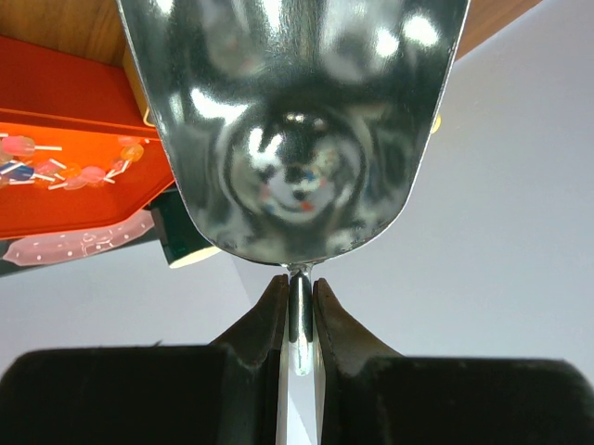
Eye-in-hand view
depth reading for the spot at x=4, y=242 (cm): 44
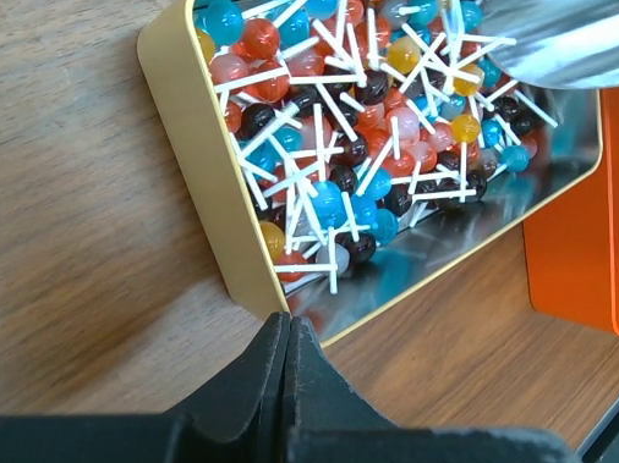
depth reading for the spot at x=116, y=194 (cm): 16
